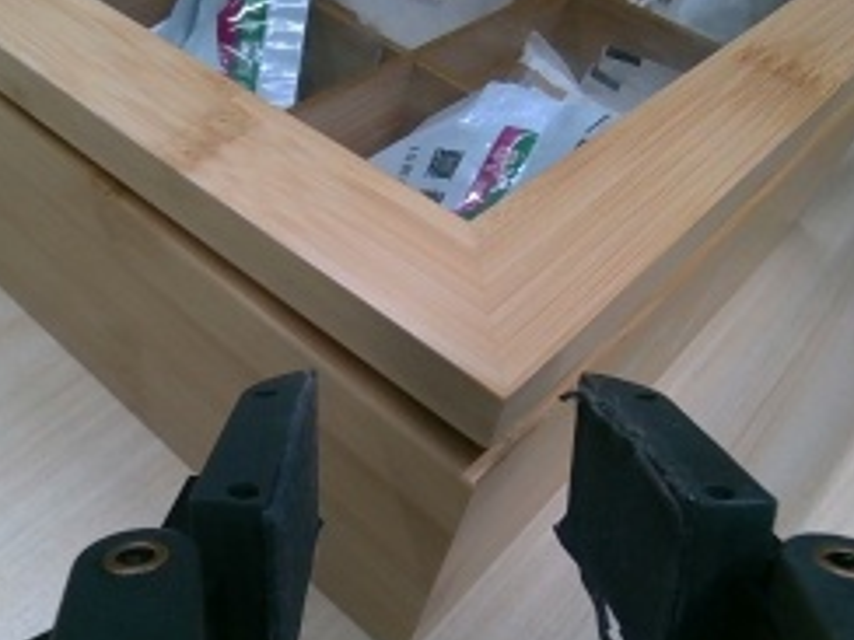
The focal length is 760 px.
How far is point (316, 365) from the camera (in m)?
0.119
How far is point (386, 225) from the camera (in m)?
0.112
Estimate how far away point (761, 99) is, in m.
0.146
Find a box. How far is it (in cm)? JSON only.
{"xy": [180, 215], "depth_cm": 12.2}
